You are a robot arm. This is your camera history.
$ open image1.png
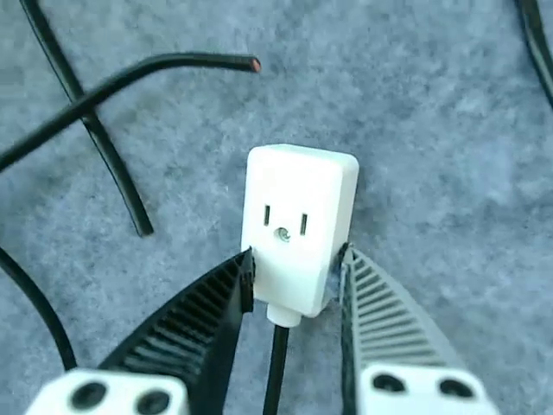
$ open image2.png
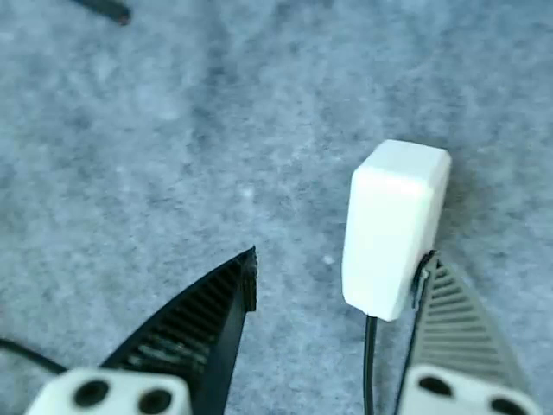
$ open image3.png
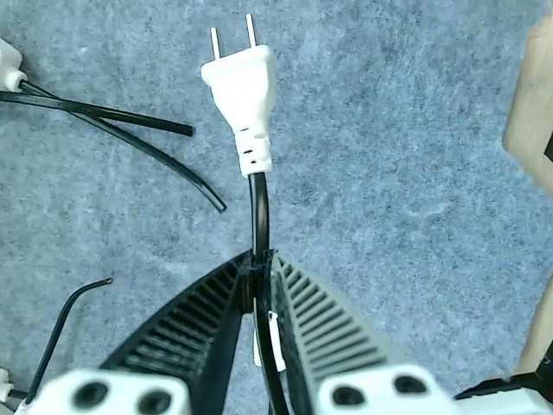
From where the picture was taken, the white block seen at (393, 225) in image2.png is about 0.112 metres away.
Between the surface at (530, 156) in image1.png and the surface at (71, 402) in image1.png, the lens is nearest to the surface at (71, 402) in image1.png.
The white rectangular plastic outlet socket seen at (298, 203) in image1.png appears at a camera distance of 0.123 metres.
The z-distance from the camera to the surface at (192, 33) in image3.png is 0.198 metres.
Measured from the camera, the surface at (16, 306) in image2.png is 0.166 metres away.
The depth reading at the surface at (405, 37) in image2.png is 0.115 metres.
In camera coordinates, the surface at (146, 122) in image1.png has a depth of 0.145 metres.
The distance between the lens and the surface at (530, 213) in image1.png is 0.124 metres.
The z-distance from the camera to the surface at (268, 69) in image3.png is 0.119 metres.
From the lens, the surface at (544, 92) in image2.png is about 0.118 metres away.
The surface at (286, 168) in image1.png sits 0.123 metres from the camera.
